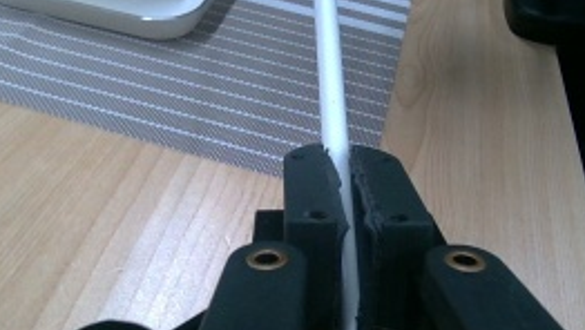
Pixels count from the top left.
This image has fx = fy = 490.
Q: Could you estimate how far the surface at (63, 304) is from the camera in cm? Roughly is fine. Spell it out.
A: eighteen centimetres
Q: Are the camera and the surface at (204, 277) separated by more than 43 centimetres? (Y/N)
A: N
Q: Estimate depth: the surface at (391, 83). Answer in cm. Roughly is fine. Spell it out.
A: thirty centimetres
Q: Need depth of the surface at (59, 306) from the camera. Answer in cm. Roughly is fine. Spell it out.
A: eighteen centimetres
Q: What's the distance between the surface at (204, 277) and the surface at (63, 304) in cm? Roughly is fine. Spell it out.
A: five centimetres
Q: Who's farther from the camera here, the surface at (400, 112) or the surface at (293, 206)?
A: the surface at (400, 112)
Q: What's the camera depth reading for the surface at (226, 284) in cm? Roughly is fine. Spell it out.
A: seven centimetres
